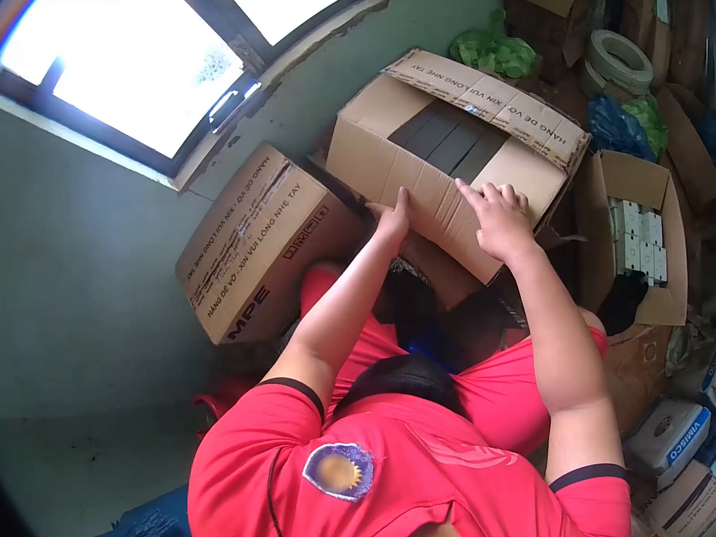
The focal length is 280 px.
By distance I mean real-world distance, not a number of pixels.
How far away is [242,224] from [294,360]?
0.426m

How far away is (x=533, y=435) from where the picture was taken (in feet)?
1.106

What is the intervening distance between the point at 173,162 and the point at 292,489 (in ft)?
2.541

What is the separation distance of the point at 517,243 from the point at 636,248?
58.4 cm

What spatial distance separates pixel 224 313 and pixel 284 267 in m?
0.195

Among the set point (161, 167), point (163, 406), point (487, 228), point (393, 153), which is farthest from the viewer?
point (163, 406)

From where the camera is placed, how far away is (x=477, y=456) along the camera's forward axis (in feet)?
0.783

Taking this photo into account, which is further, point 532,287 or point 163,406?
point 163,406

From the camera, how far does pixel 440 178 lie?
1.565ft

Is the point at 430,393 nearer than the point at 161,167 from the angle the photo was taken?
Yes

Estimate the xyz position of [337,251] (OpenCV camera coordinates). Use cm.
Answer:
(-5.0, -4.3, 69.2)

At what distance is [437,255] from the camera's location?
67.1 cm

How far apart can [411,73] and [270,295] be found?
0.621 meters

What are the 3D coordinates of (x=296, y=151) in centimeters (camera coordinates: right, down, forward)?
(-18.2, -34.1, 76.0)

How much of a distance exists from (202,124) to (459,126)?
68.1cm

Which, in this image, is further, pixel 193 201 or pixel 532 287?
pixel 193 201

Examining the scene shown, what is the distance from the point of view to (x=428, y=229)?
0.556 meters

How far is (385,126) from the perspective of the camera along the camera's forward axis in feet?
1.766

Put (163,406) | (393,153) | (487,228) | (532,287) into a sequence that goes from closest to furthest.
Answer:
1. (532,287)
2. (487,228)
3. (393,153)
4. (163,406)

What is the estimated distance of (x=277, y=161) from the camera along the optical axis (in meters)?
0.639

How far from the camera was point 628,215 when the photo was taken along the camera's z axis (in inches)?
20.32

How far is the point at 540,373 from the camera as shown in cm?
30.4

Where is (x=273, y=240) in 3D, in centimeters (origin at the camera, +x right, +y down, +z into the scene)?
(-19.1, -6.3, 61.4)
